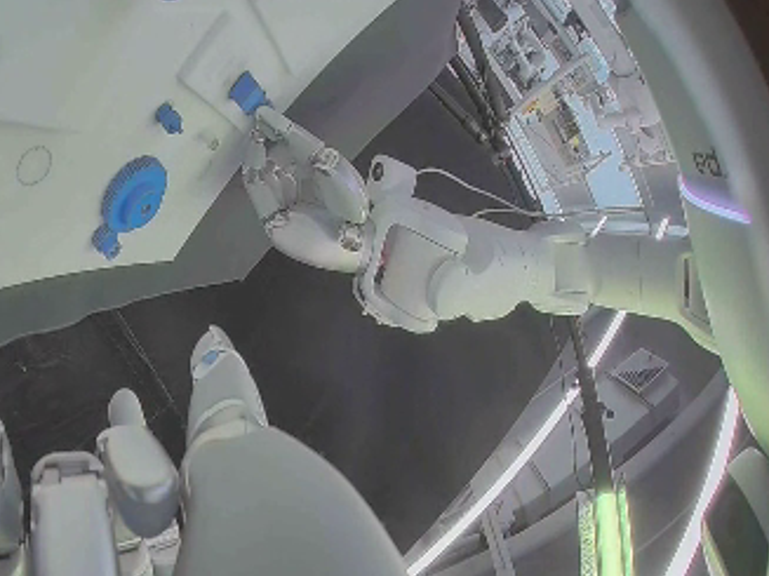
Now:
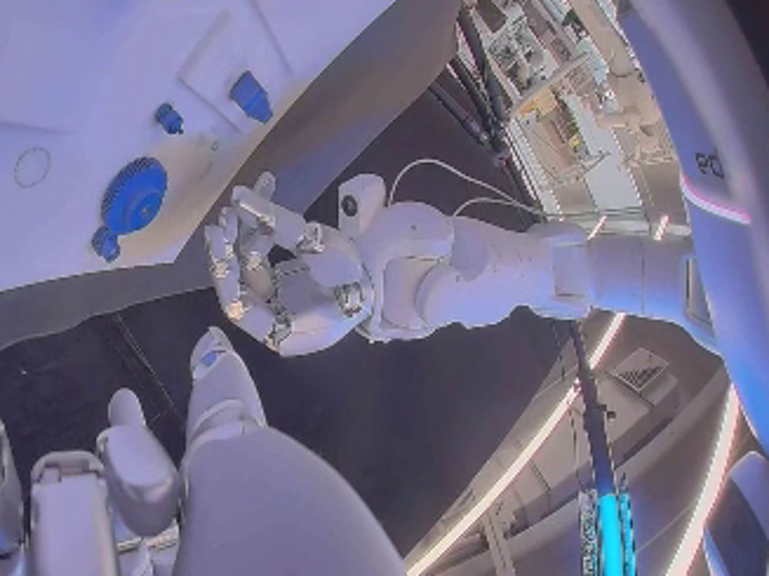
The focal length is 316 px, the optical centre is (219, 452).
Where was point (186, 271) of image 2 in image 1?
[186, 269]
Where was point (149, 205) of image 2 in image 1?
[149, 203]
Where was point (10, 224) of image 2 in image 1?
[12, 221]
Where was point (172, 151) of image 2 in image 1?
[172, 150]
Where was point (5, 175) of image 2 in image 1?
[8, 173]
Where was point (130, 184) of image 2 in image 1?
[130, 182]
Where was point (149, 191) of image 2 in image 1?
[149, 189]
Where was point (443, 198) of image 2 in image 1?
[444, 199]
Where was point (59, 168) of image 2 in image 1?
[61, 166]
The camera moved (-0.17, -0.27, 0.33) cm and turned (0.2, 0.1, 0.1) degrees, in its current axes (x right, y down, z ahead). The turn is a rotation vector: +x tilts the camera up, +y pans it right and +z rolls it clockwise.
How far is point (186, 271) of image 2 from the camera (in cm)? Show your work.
In image 1: (186, 269)
Lens distortion: too large to triangulate
Depth: about 47.2 cm
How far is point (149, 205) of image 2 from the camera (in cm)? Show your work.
In image 1: (149, 203)
Lens distortion: too large to triangulate
Depth: about 23.0 cm
